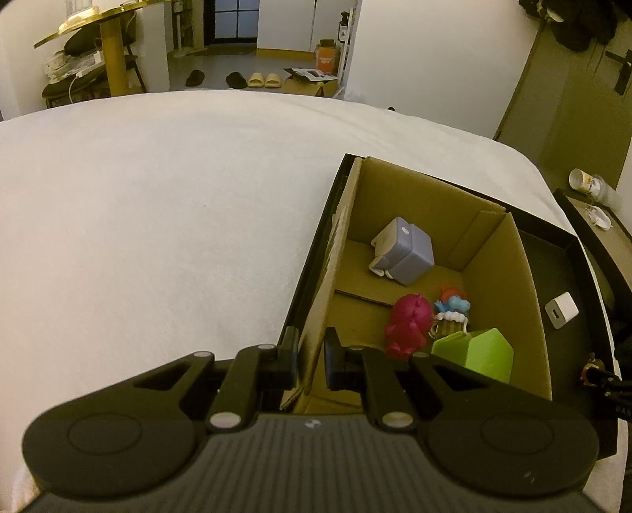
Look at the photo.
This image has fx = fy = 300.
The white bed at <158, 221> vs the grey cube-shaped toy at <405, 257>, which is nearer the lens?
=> grey cube-shaped toy
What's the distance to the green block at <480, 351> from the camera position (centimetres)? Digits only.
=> 16.8
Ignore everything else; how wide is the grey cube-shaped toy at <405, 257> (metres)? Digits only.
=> 0.060
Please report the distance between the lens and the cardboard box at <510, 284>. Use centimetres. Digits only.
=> 20.7
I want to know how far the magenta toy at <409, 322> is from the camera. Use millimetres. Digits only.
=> 216
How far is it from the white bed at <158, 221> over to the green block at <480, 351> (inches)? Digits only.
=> 13.1
